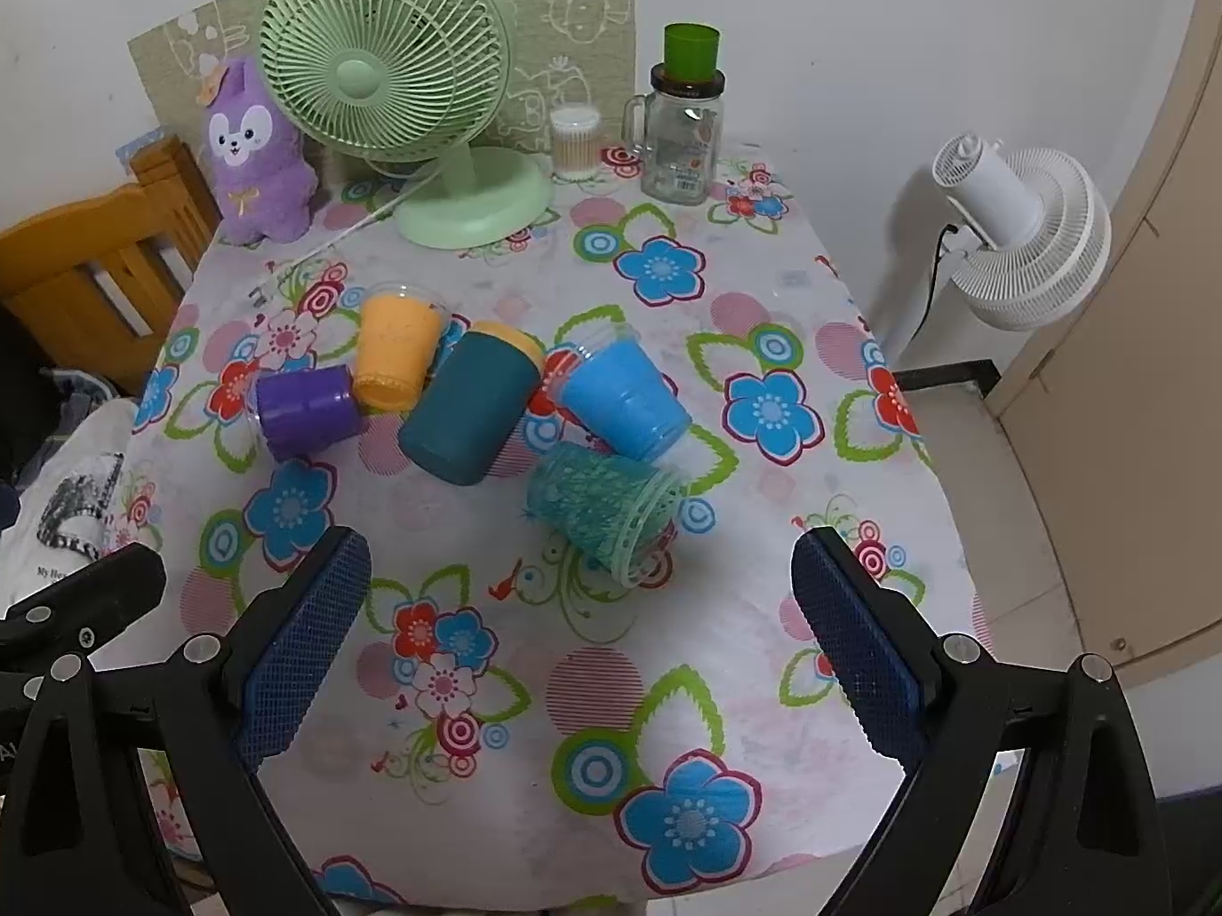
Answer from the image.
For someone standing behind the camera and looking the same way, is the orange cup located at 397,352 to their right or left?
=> Left.
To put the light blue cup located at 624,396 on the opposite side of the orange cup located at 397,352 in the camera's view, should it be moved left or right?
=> Left.
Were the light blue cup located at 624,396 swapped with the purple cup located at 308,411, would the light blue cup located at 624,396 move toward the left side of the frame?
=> Yes.
